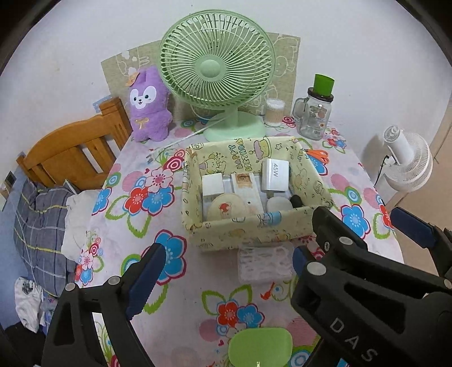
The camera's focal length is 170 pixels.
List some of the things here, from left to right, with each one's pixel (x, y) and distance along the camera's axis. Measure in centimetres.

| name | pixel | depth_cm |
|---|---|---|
| purple plush toy | [150, 118] | 40.5 |
| white power adapter | [212, 185] | 31.0 |
| round beige compact | [225, 205] | 27.9 |
| clear plastic case | [259, 264] | 24.0 |
| cotton swab container | [273, 116] | 44.7 |
| white power adapter | [275, 172] | 29.5 |
| glass mason jar mug | [312, 113] | 37.4 |
| orange scissors | [321, 155] | 39.8 |
| green plastic lid | [323, 85] | 30.8 |

